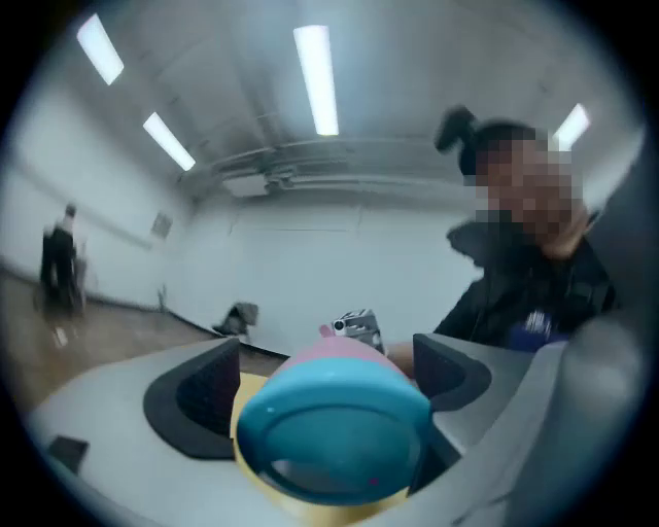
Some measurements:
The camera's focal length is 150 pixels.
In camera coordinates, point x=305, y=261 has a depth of 2.82 metres.
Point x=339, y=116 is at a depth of 2.06 metres.
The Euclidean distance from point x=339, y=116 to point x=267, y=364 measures 4.21 metres.
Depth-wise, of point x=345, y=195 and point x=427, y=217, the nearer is point x=427, y=217.
